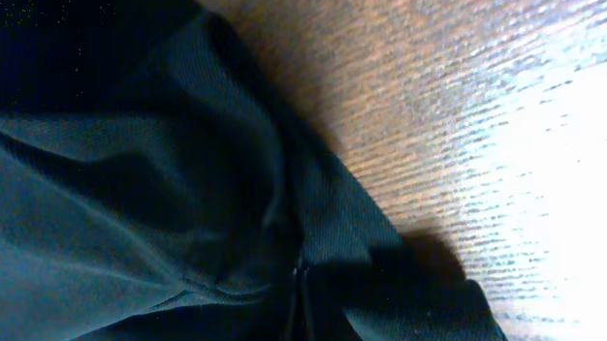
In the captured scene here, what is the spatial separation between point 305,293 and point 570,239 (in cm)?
7.2

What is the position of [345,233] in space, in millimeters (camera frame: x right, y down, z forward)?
(13, 20, 98)

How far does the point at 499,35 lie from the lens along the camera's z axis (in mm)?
66

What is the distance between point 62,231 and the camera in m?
0.127

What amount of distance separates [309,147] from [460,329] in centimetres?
7.2

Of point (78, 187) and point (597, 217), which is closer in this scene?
point (597, 217)

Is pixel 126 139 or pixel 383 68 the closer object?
pixel 383 68

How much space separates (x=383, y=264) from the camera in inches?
3.99

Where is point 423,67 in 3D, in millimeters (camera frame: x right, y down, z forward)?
(28, -24, 73)

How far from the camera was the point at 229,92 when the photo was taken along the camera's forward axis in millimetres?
83

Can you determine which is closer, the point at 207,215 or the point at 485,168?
the point at 485,168

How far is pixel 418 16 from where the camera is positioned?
0.068 m

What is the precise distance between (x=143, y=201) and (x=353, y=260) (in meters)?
0.072

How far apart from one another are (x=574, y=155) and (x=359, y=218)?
0.179 ft

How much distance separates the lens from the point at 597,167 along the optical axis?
74mm

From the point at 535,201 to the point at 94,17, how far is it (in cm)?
12.6

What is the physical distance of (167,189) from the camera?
0.101 metres

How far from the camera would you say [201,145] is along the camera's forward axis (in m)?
0.093

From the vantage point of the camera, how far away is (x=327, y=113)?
0.275ft

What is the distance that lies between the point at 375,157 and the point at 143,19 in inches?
2.81

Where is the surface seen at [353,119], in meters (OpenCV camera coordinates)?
(0.013, -0.013, 0.083)
